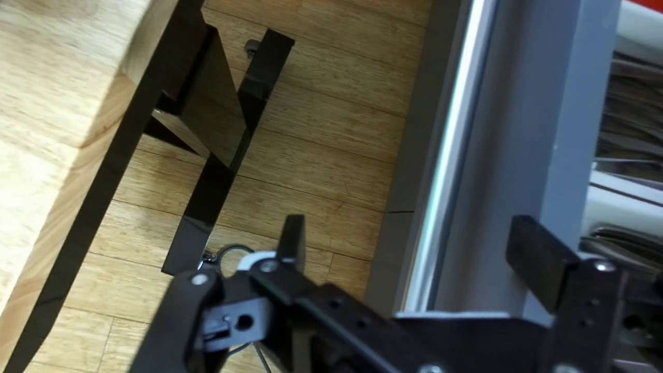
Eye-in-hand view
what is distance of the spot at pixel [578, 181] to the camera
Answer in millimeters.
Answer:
Approximately 162mm.
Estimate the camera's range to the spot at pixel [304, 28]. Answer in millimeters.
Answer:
Roughly 1039mm from the viewpoint.
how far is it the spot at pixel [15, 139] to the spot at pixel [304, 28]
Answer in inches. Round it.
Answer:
Best guess: 37in.
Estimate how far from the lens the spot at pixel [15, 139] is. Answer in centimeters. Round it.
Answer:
Maybe 20cm.
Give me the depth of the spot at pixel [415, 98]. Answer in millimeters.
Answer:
995mm or so.
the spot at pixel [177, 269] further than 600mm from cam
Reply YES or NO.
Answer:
YES.
